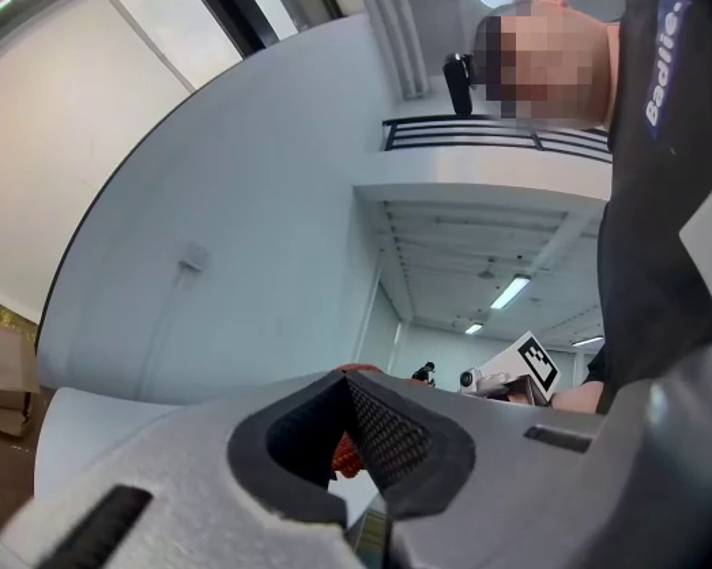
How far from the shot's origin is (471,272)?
2.392 metres

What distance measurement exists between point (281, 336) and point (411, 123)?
240.2 centimetres

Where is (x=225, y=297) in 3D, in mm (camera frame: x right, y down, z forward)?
(-511, 56, 719)

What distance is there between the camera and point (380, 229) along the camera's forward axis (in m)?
1.984

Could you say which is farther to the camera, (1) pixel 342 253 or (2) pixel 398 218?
(2) pixel 398 218

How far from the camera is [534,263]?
6.068ft

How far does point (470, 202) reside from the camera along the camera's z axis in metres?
1.320

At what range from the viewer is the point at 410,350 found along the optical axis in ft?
14.669

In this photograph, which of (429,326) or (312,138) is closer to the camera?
(312,138)

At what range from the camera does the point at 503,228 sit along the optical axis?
5.351 feet

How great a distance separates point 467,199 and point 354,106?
118.1 centimetres

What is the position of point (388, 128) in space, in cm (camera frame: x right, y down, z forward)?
(39.5, -175.8, 196.3)

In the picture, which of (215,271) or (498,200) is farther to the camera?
(498,200)

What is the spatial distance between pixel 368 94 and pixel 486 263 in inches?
86.02

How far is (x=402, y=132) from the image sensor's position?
1.822 metres

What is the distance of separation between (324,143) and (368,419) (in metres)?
1.415

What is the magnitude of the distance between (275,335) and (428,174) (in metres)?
1.435

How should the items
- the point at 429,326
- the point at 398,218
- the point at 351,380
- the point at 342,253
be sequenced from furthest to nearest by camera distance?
the point at 429,326 → the point at 398,218 → the point at 342,253 → the point at 351,380

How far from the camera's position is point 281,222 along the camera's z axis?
3.045ft

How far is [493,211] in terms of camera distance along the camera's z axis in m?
1.516

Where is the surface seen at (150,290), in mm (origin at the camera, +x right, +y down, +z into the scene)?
(-621, 29, 459)

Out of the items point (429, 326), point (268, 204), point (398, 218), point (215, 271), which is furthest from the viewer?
point (429, 326)

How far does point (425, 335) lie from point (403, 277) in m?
2.189
